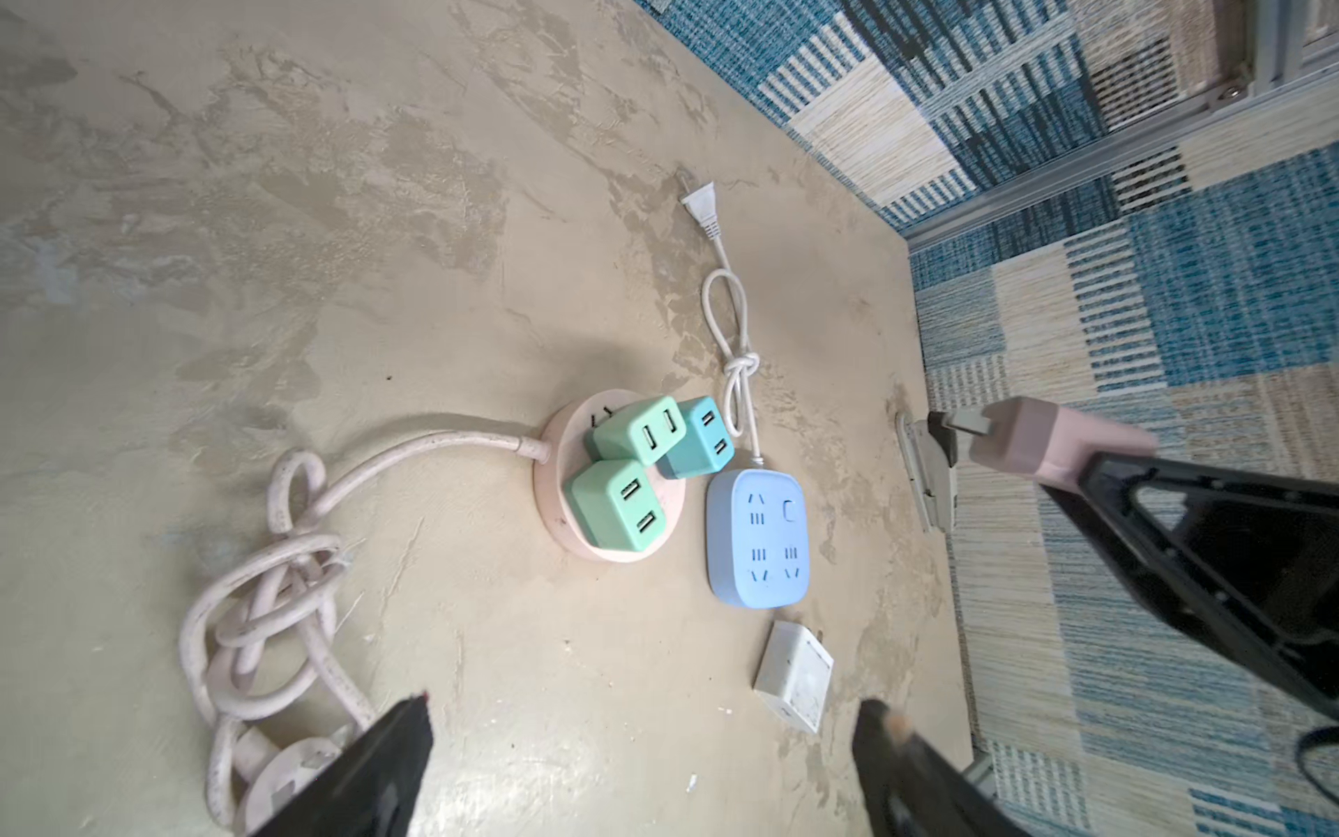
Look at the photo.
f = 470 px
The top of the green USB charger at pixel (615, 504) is 77 mm above the table.
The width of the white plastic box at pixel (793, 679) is 58 mm.
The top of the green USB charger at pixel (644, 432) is 75 mm above the table.
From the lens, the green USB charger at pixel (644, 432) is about 251 mm away.
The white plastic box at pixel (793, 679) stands 33 mm high.
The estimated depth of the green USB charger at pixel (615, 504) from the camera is 228 mm.
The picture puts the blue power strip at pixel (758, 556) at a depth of 355 mm.
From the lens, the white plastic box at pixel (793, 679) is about 358 mm away.
